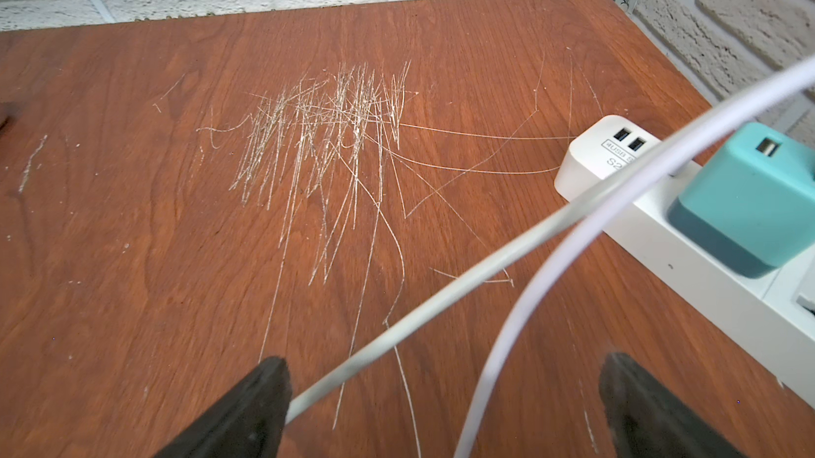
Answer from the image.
**Question:** Does the plug @ (x=754, y=208) appear on the left or right relative to the tool tip?
A) left
B) right
**Answer:** B)

**Question:** Forward distance along the tool axis, fingertips to the plug @ (x=754, y=208)?
A) 5 cm
B) 1 cm
C) 3 cm
**Answer:** A)

